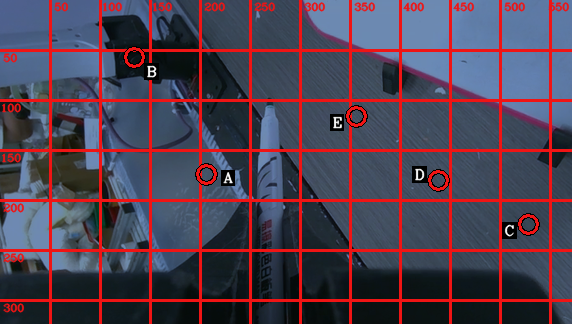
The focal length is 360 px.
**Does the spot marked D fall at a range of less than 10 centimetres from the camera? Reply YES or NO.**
NO

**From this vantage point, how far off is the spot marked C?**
28.9 centimetres

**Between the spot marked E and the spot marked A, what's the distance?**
32.4 centimetres

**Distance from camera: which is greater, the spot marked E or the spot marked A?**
The spot marked A

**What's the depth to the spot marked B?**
50.1 centimetres

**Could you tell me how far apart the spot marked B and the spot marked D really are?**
42.8 centimetres

